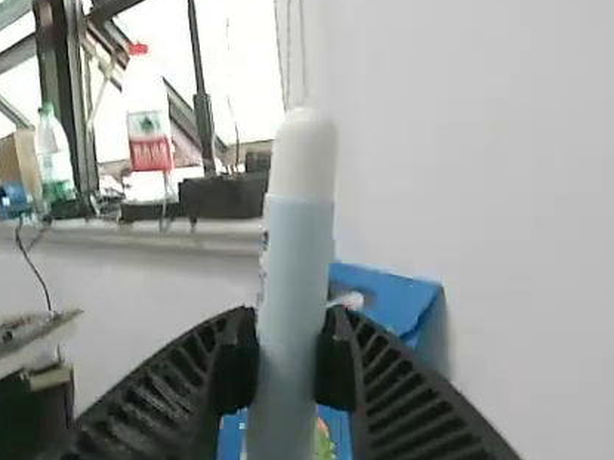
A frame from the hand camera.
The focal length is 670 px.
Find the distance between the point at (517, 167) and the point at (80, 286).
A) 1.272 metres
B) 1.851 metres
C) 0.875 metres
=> C
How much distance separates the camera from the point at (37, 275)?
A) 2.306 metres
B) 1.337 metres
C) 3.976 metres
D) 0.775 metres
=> B
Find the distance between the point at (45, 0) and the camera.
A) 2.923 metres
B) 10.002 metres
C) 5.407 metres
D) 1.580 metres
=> D
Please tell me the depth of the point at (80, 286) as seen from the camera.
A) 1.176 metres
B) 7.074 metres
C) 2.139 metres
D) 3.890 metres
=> A
